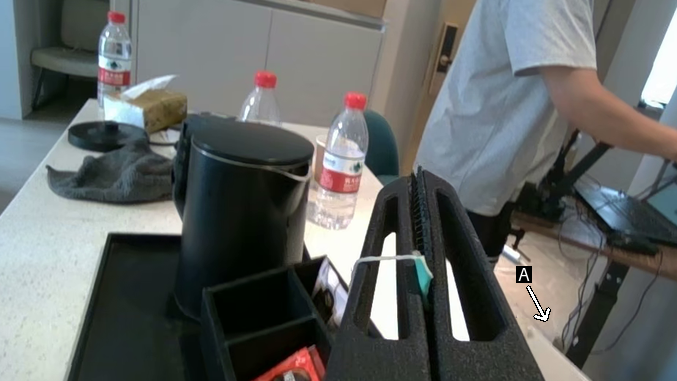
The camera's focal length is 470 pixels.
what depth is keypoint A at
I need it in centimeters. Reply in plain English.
The depth of keypoint A is 211cm.
